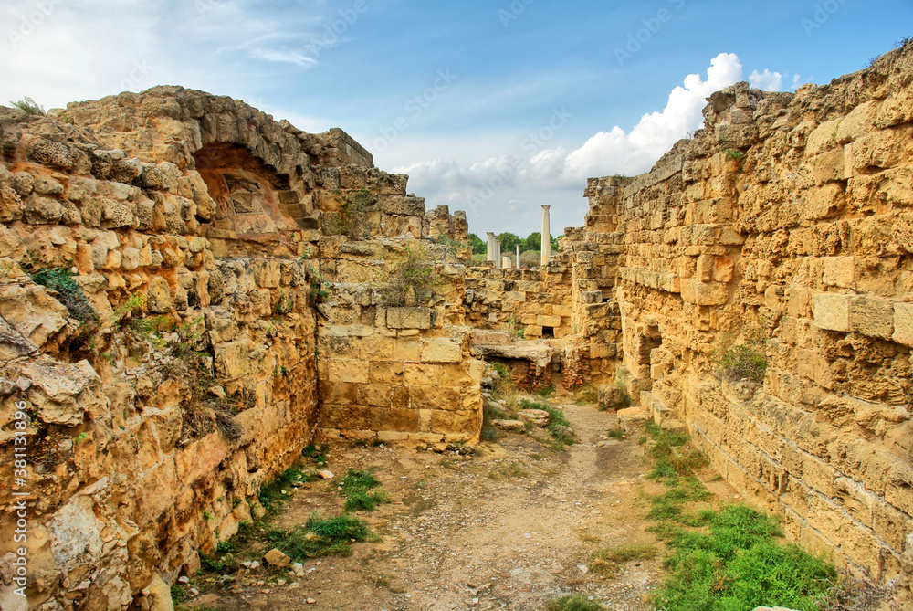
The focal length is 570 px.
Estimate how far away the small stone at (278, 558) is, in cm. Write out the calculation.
Opposite edges: (262, 559), (291, 559)
Physical span ≈ 21.1 cm
Span in the image = 291 − 262 = 29 px
Distance = focal length × physical span ÷ span in the image = 570 × 21.1 ÷ 29 = 414.7 cm
